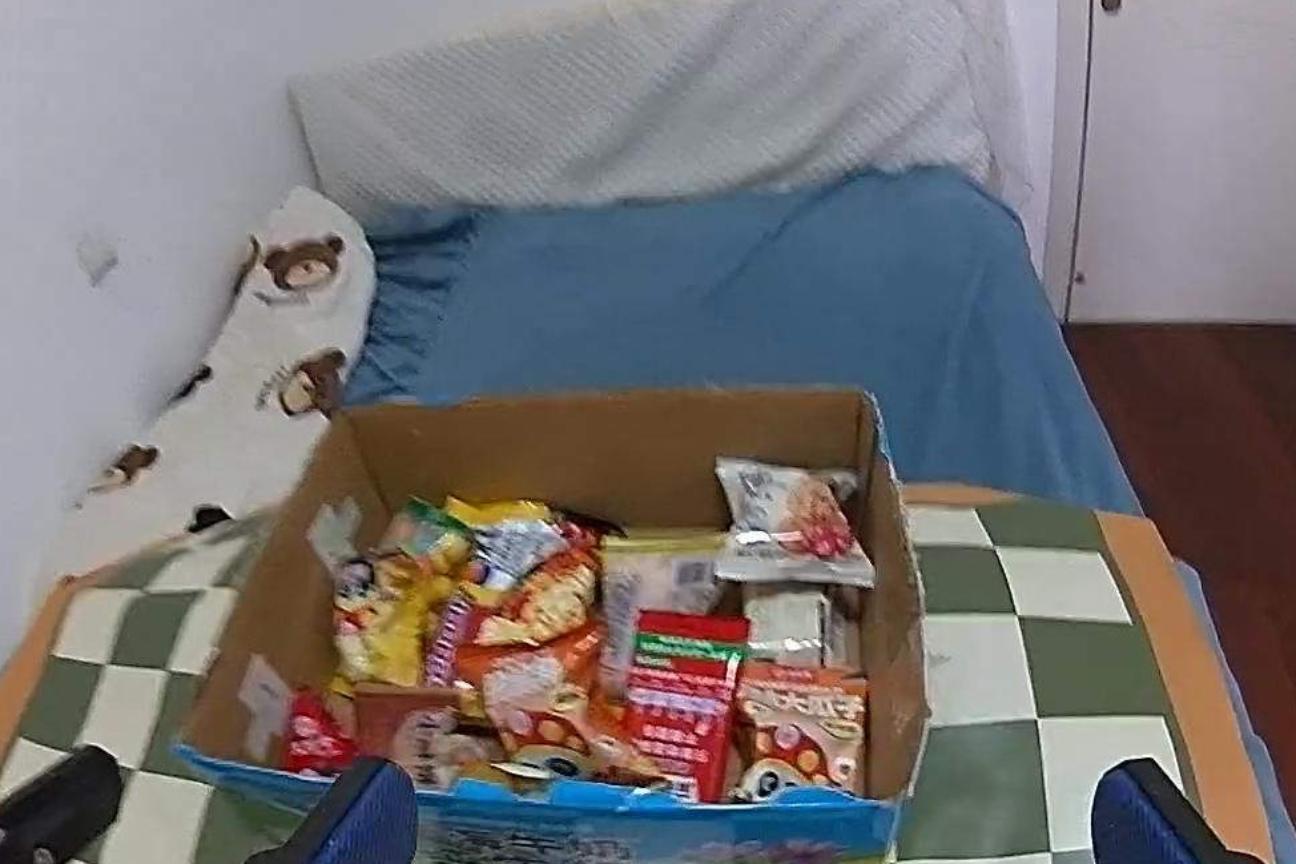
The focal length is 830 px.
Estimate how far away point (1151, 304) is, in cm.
191.7
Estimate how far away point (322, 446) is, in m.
0.456
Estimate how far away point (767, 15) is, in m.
1.401
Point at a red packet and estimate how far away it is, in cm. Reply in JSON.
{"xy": [679, 696], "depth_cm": 40.0}
